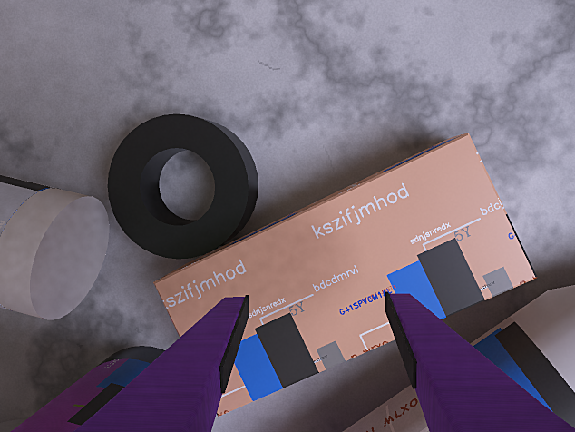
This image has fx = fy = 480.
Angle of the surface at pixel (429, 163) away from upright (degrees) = 90
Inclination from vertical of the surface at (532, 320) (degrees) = 11
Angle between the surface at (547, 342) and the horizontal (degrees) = 57
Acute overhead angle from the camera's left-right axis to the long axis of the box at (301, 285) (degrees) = 26
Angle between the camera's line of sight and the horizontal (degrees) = 79
